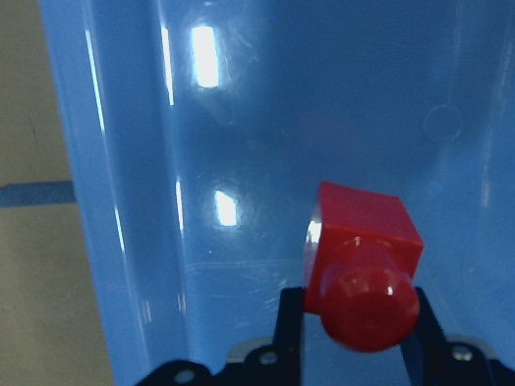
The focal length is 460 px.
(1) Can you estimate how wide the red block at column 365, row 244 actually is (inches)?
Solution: about 1.4 in
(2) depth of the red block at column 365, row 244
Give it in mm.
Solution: about 146 mm
